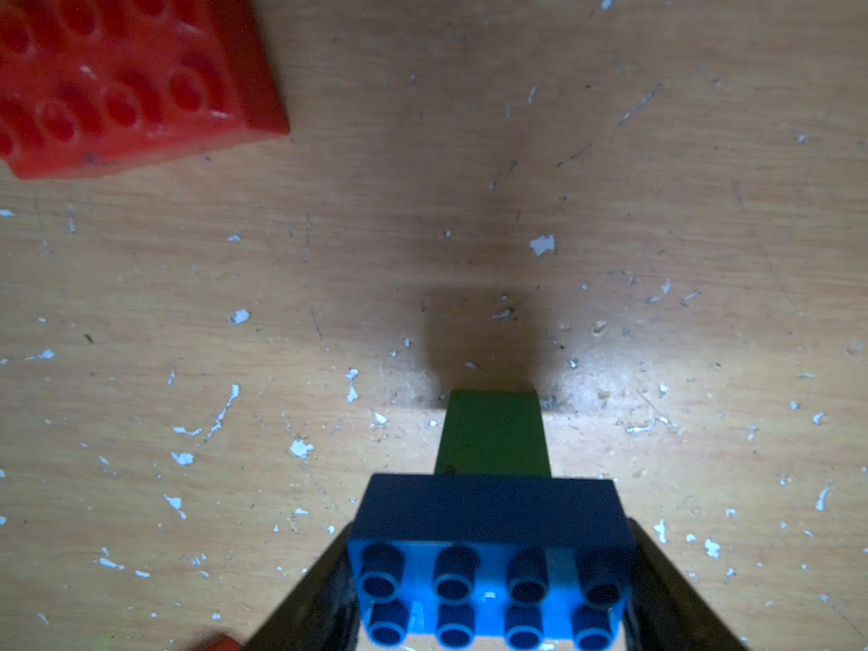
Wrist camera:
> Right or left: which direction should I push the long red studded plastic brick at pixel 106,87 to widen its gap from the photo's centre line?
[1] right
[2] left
2
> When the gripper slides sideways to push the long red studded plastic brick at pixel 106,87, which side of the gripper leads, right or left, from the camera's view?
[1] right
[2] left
2
